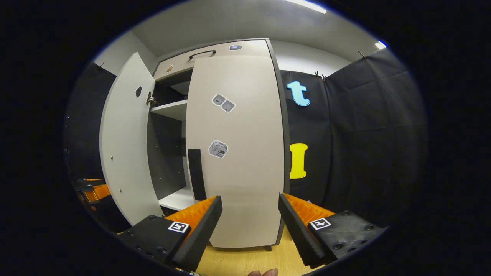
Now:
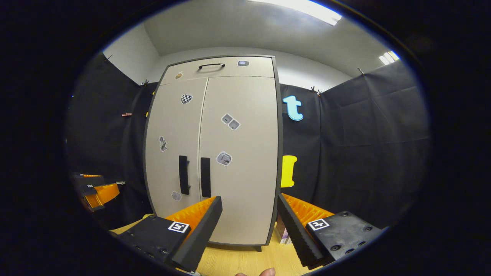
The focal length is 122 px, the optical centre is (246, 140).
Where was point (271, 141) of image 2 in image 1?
[273, 124]
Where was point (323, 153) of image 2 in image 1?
[334, 140]
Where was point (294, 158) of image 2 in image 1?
[305, 146]
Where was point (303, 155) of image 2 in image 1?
[314, 142]
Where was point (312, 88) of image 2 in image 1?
[315, 73]
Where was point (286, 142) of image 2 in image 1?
[293, 129]
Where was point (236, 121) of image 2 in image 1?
[230, 101]
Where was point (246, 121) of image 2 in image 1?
[242, 102]
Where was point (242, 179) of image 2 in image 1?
[243, 172]
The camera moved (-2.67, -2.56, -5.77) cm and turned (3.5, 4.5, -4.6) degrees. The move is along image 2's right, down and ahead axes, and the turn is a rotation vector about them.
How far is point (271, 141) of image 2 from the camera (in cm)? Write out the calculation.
Same point in image 1: (273, 124)
Lens distortion: small
Without the rotation = (273, 124) rotated by (-3.5, -4.5, 4.6) degrees = (264, 133)
Parallax in y = 133 - 141 = -8 px, too small to triangulate
Depth ≈ 36.5 cm
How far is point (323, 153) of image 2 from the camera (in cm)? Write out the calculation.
Same point in image 1: (334, 140)
Lens distortion: too large to triangulate
Depth ≈ 93.6 cm
